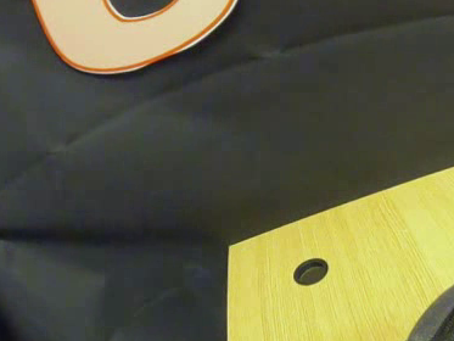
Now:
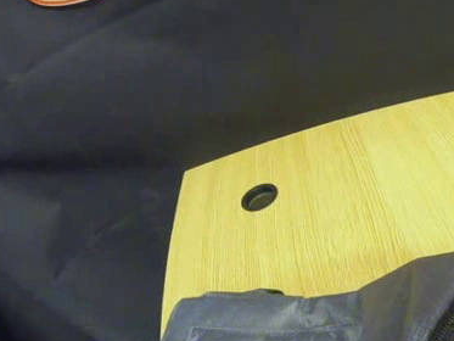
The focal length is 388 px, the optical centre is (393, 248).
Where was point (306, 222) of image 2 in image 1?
[360, 293]
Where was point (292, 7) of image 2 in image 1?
[330, 89]
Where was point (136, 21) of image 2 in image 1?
[181, 100]
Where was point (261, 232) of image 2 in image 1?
[317, 304]
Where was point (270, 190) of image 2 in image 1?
[320, 264]
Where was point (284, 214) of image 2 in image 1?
[337, 287]
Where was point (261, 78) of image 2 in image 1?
[303, 156]
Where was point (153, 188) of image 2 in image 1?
[198, 261]
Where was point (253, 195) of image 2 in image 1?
[304, 269]
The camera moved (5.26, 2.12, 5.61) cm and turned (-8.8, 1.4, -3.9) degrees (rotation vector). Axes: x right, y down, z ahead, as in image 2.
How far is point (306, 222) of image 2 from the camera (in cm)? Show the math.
Same point in image 1: (360, 293)
Lens distortion: too large to triangulate
Depth ~ 50.4 cm
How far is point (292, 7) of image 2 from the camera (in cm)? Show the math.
Same point in image 1: (330, 89)
Lens distortion: too large to triangulate
Depth ~ 42.1 cm
